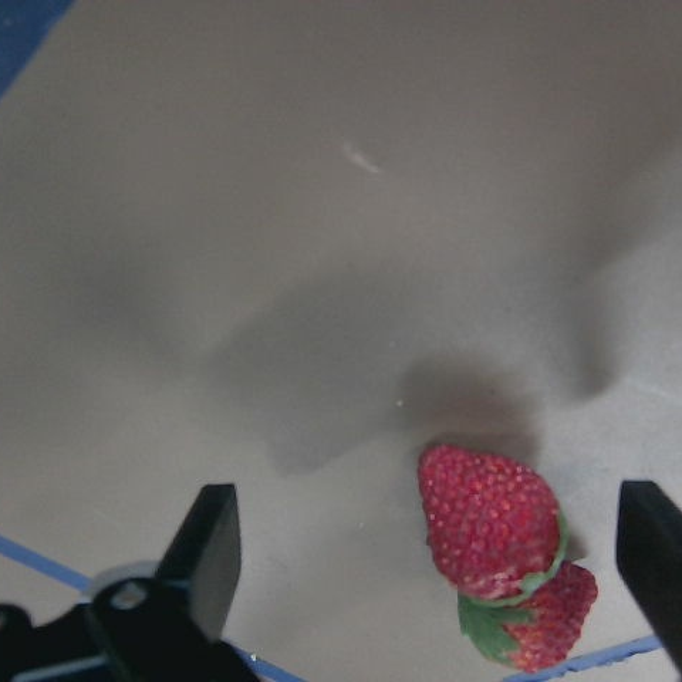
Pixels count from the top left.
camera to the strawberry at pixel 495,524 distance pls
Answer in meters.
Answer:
0.141 meters
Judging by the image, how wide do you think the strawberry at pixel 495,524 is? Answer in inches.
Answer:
1.1 inches
